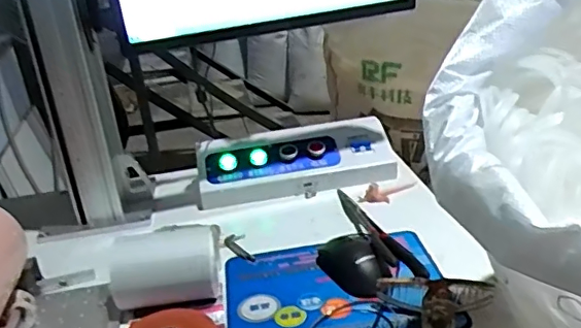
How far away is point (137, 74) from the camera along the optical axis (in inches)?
65.55

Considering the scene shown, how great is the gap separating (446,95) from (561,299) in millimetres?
153

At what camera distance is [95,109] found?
2.675ft

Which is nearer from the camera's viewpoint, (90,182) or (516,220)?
(516,220)

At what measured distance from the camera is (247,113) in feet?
7.035

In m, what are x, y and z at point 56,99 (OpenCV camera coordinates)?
(-0.309, -0.085, 0.758)

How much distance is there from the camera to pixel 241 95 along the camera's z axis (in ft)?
6.857

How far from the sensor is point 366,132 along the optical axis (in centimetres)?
92.2

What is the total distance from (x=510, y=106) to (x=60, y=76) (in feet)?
1.943

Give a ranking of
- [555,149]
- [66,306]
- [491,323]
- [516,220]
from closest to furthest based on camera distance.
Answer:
[516,220] → [555,149] → [491,323] → [66,306]

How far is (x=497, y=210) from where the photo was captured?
1.031 feet

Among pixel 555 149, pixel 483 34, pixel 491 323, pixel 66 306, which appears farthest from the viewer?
pixel 66 306

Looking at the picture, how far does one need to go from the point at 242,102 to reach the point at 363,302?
4.952 ft

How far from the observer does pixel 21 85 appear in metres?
1.475

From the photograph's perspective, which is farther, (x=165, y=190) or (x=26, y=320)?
(x=165, y=190)

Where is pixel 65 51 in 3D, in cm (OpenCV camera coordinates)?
(-29.6, -14.8, 75.7)

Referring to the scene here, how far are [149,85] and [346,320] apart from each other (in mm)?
1312

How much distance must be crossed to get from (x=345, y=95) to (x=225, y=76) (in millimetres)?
970

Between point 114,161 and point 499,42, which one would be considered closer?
point 499,42

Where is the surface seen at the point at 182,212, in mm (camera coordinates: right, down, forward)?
(-155, 71, 829)

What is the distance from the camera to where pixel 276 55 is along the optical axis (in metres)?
2.912

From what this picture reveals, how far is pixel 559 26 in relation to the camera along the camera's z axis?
1.536 ft

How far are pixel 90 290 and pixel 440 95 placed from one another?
18.92 inches
